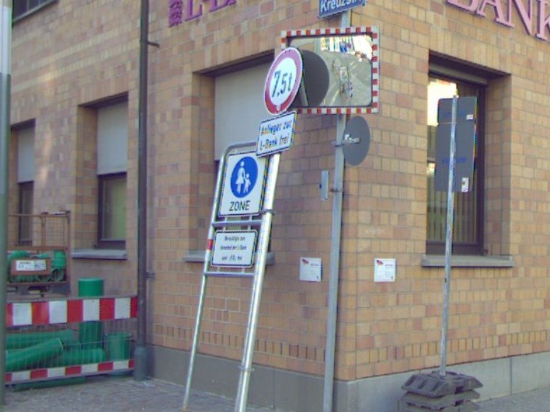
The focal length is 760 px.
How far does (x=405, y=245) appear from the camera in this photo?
24.4 ft

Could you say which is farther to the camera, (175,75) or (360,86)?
(175,75)

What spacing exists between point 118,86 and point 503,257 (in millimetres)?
5364

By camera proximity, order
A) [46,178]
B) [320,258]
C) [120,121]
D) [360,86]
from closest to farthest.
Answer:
1. [360,86]
2. [320,258]
3. [120,121]
4. [46,178]

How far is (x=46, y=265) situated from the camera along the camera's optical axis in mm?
9591

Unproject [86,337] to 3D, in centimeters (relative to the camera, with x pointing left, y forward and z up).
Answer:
(228, 946, -155)

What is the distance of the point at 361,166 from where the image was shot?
709 cm

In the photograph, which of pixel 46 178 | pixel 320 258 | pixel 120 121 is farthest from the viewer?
pixel 46 178

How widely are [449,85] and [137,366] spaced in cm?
492

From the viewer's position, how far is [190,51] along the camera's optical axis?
9061 millimetres

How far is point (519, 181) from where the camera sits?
8769 mm

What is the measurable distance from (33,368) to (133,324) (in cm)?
126

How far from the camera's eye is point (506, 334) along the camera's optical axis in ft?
28.0

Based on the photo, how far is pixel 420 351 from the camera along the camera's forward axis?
297 inches

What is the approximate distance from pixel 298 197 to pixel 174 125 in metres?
2.40

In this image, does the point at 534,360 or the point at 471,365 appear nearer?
the point at 471,365

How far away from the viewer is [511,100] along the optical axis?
28.8 feet

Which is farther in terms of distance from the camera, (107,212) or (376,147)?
(107,212)

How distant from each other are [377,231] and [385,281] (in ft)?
1.57

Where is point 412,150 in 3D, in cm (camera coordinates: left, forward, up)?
(-138, 756, 53)

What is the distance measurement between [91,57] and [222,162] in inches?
177

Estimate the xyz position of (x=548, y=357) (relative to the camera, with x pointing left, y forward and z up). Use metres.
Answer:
(-3.38, 9.17, -1.79)

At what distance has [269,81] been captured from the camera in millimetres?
6908
